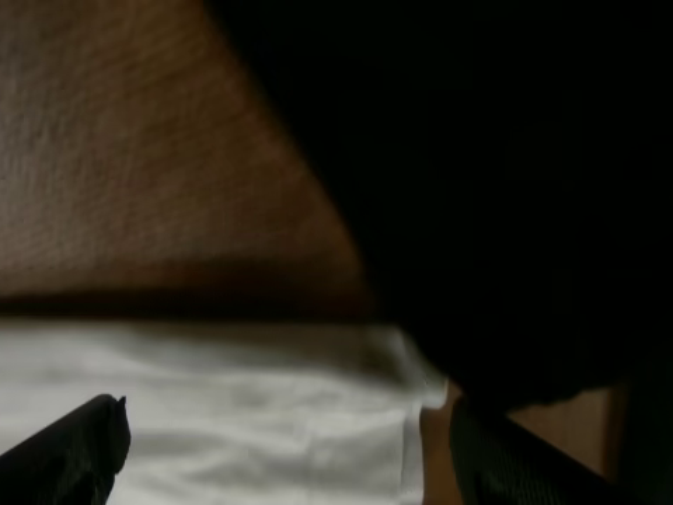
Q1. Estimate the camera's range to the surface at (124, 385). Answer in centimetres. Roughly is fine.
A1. 11 centimeters

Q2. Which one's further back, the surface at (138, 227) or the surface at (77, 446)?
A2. the surface at (138, 227)

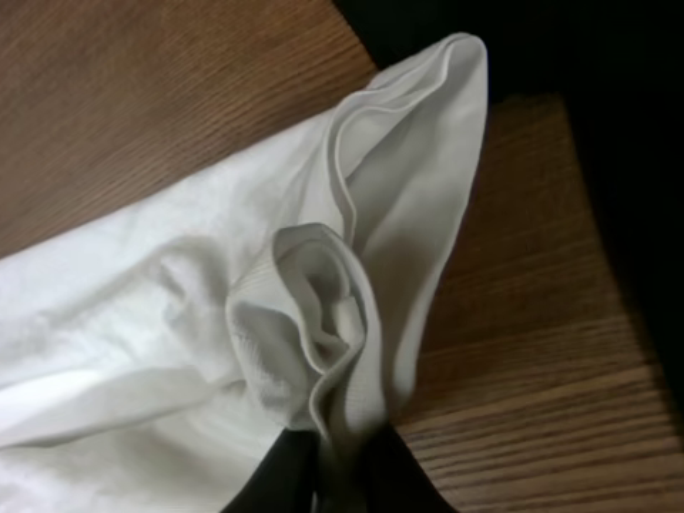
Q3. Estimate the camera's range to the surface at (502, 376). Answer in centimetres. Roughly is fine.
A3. 18 centimeters

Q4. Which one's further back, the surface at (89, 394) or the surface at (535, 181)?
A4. the surface at (89, 394)

